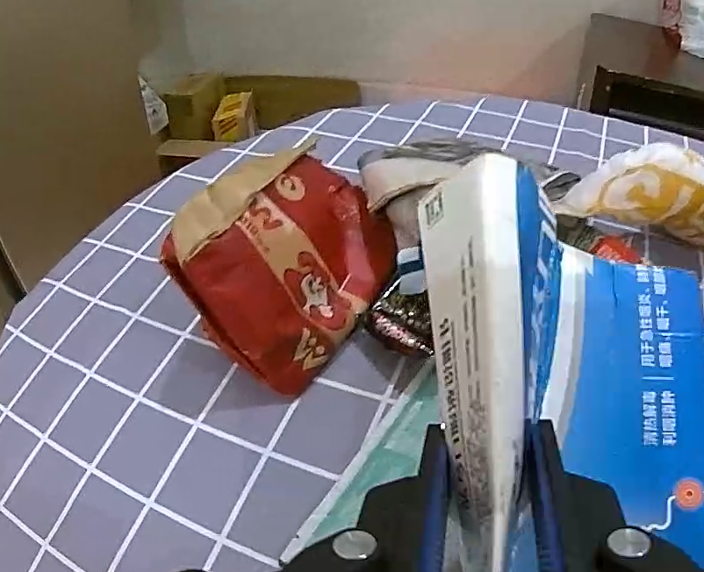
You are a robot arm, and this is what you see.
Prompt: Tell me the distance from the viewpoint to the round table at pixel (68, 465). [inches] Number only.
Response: 7.6

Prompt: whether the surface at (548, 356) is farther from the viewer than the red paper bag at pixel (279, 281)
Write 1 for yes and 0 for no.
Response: 0

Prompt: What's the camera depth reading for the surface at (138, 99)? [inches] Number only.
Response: 38.9

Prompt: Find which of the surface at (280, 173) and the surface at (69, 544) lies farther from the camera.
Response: surface at (280, 173)

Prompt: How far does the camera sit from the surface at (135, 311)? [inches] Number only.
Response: 10.1

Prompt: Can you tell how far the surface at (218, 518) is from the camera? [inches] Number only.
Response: 6.9

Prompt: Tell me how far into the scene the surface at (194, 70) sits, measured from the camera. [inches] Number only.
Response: 53.5

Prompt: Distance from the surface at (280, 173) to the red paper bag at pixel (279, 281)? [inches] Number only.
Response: 2.0

